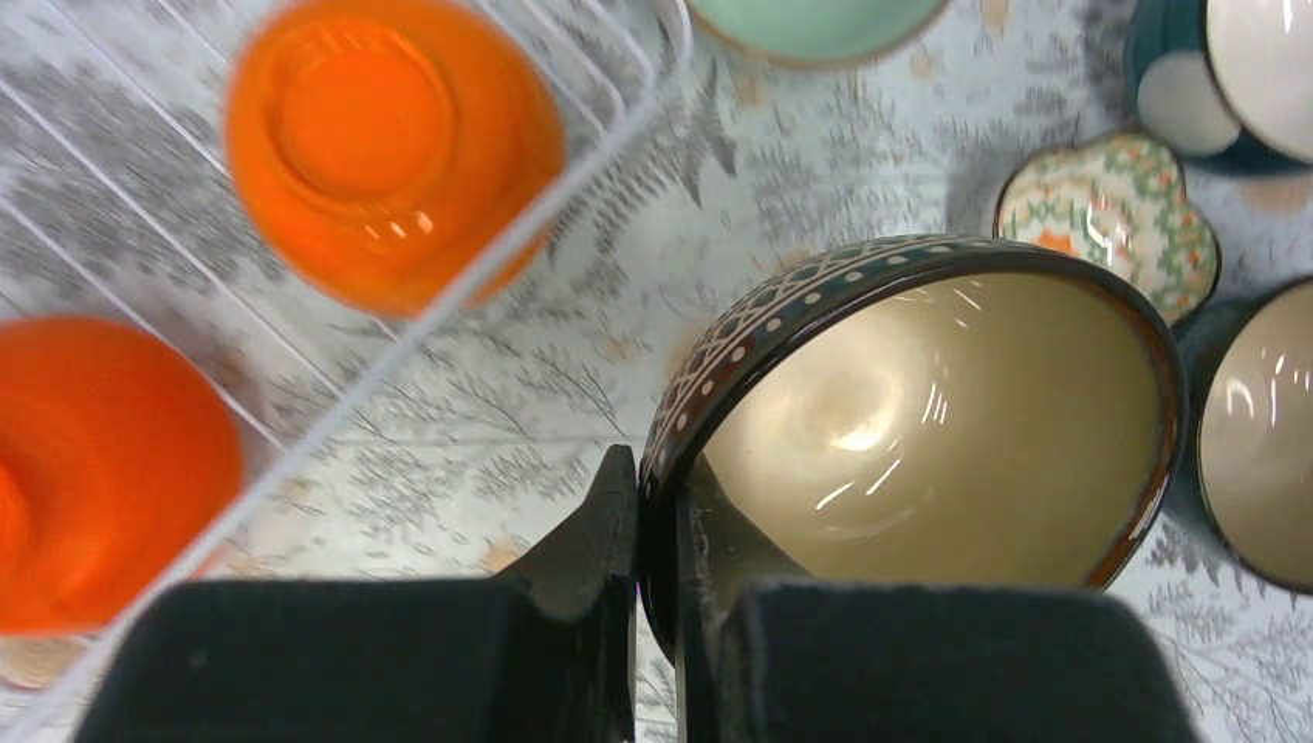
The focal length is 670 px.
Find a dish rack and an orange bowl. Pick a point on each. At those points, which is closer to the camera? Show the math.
Dish rack: pixel (129, 246), depth ≈ 26.1 cm
Orange bowl: pixel (121, 441), depth ≈ 20.8 cm
Comparison: 20.8 < 26.1
Closer: orange bowl
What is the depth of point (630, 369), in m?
0.284
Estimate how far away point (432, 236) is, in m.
0.206
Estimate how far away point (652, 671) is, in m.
0.292
